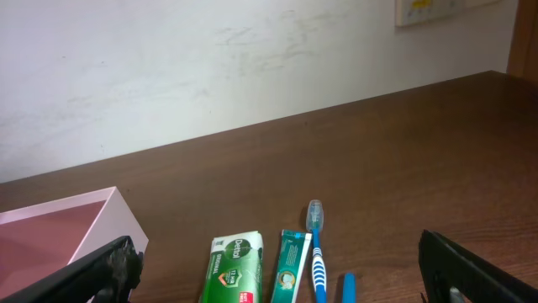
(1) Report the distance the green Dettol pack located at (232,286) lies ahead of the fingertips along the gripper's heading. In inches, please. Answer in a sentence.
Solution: Looking down the gripper's axis, the fingertips are behind the green Dettol pack located at (232,286) by 3.9 inches.
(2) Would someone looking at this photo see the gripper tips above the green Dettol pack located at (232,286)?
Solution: Yes.
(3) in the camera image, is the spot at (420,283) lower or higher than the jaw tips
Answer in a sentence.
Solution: The spot at (420,283) is lower in the camera image.
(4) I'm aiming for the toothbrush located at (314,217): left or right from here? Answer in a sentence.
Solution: Relative to the gripper, the toothbrush located at (314,217) is on the right.
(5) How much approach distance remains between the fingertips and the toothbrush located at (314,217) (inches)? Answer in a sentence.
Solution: The along-axis distance from the fingertips to the toothbrush located at (314,217) works out to 7.1 inches.
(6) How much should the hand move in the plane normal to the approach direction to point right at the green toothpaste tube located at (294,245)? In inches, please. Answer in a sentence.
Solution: To line the gripper up with the green toothpaste tube located at (294,245) in its own frame, it should move 1.1 inches right and 5.6 inches down.
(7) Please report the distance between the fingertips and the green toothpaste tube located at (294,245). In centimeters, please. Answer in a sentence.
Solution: From the end effector fingertips to the green toothpaste tube located at (294,245) it is 21.0 centimeters.
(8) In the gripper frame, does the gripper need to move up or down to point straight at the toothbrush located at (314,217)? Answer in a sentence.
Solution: For pointing at the toothbrush located at (314,217), the required vertical shift in the gripper's frame is down.
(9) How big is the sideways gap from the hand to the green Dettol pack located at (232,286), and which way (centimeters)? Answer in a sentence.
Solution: Centering the tool tip on the green Dettol pack located at (232,286) calls for a sideways translation of 3.1 centimeters left.
